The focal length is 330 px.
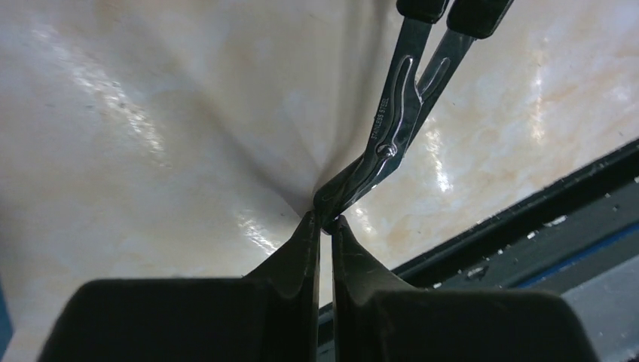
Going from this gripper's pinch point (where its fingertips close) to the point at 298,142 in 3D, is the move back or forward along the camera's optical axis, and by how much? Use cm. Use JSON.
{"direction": "back", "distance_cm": 2.5}

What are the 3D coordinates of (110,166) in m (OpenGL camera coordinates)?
(-0.073, 0.005, -0.109)

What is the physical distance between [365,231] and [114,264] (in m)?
0.115

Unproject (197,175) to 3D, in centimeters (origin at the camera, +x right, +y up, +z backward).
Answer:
(-4.8, 0.2, -12.1)

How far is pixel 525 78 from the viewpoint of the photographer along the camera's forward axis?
137 mm

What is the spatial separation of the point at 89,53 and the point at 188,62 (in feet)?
0.082

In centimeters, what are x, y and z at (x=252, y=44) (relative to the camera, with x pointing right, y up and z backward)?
(-2.2, 4.1, -9.9)

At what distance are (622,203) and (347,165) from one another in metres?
0.218

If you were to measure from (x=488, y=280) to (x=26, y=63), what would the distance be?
27.3 cm

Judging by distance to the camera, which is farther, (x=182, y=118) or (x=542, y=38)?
(x=542, y=38)

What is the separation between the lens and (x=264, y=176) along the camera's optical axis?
0.130 m

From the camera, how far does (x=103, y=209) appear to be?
0.389 feet

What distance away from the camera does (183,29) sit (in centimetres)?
9.1

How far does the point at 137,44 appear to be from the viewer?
90 millimetres

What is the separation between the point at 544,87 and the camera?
0.143m

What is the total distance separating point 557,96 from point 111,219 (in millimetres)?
197

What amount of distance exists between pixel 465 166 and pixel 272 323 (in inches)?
5.80

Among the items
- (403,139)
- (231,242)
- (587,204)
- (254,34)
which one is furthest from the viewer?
(587,204)

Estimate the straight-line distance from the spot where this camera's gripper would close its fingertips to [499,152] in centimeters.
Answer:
9.3

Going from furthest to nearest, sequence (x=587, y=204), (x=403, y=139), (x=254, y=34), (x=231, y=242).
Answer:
(x=587, y=204) > (x=231, y=242) > (x=403, y=139) > (x=254, y=34)

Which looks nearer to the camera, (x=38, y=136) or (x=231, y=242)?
(x=38, y=136)

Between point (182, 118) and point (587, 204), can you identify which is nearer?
point (182, 118)

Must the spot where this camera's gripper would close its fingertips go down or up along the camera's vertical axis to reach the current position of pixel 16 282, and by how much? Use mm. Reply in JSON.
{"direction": "down", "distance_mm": 21}

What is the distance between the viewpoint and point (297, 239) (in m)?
0.110

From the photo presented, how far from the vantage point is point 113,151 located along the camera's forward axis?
10.7 cm

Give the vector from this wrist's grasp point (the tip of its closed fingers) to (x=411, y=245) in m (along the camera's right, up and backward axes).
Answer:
(0.050, -0.018, -0.039)

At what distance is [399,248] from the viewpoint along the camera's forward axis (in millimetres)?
186
